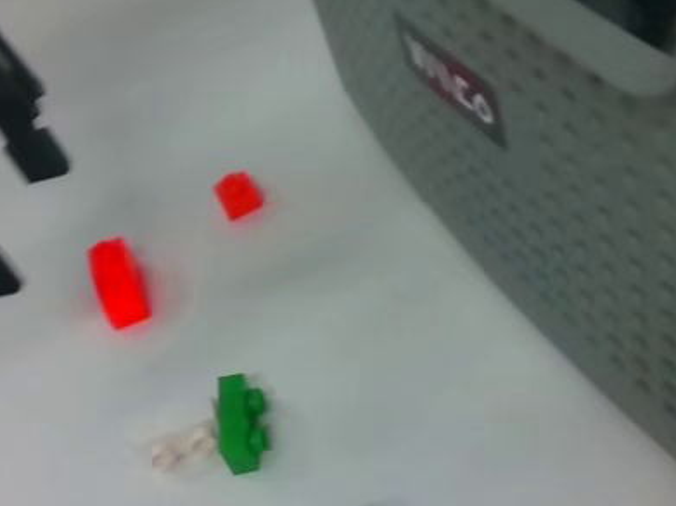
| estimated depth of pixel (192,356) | 389 mm |
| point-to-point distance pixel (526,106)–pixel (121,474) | 196 mm |
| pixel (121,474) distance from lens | 363 mm |
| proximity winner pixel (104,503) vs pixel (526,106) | pixel (526,106) |
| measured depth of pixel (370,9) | 331 mm |
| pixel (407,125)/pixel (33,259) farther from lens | pixel (33,259) |
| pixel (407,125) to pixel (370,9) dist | 48 mm |
